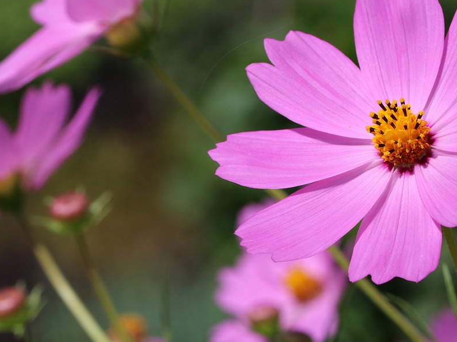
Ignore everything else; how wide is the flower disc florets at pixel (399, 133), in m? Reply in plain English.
A grasp on the flower disc florets at pixel (399, 133) requires a jaw opening of about 0.012 meters.

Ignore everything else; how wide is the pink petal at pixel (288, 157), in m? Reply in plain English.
A grasp on the pink petal at pixel (288, 157) requires a jaw opening of about 0.012 meters.

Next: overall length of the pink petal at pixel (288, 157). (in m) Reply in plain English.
Along its longest axis, the pink petal at pixel (288, 157) measures 0.033 meters.

